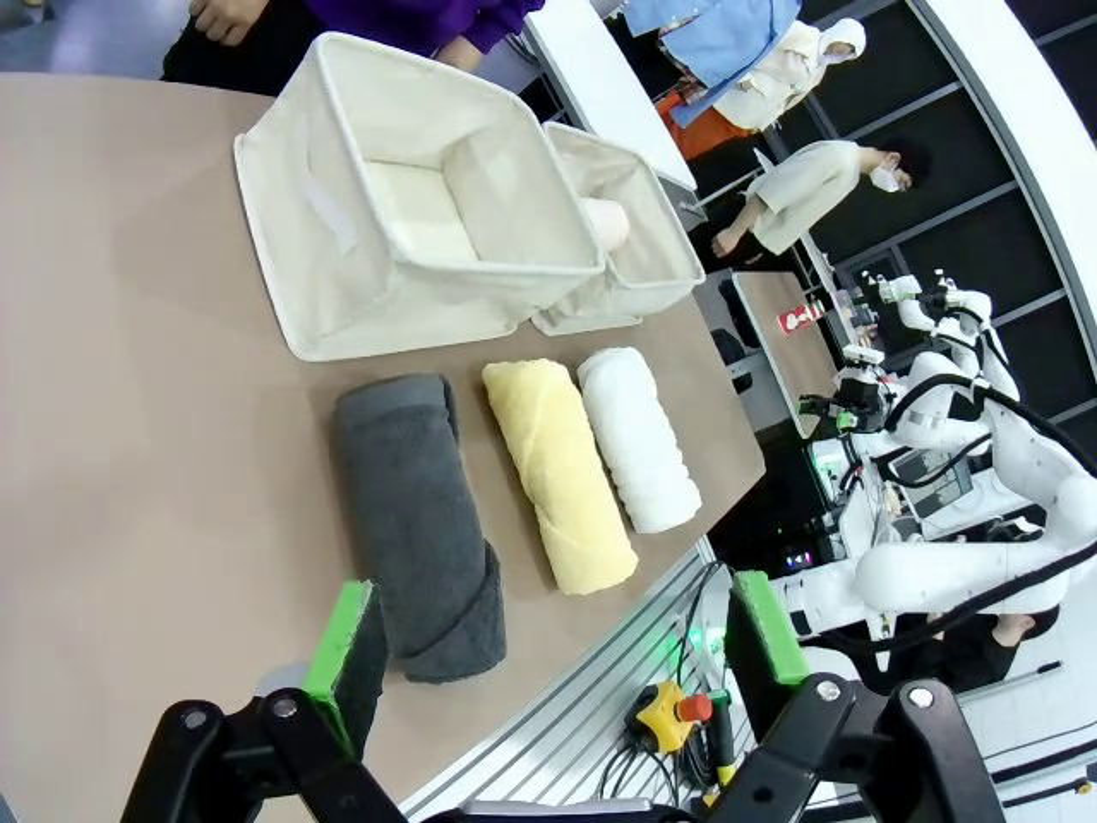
Q: Determine the physical width of the dark grey towel at 429,556. Answer in m. Return JSON.
A: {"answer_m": 0.083}
Q: Check the length of the dark grey towel at 429,556. Answer in m. Return JSON.
A: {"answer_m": 0.200}
Q: Before I do anything, I need to know how wide the pale yellow towel at 535,398 is. Answer in m. Return JSON.
A: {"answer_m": 0.072}
Q: how big is the pale yellow towel at 535,398 lengthwise
Answer in m. Return JSON.
A: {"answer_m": 0.212}
Q: Distance of the dark grey towel at 429,556 relative to the pale yellow towel at 535,398 (m)? Return JSON.
A: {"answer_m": 0.204}
Q: Tell me how far into the scene the dark grey towel at 429,556 sits, measured from the camera. Answer in m. Return JSON.
A: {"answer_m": 0.384}
Q: closer one? the pale yellow towel at 535,398 / the white towel at 638,444
Return JSON.
A: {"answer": "pale yellow towel"}
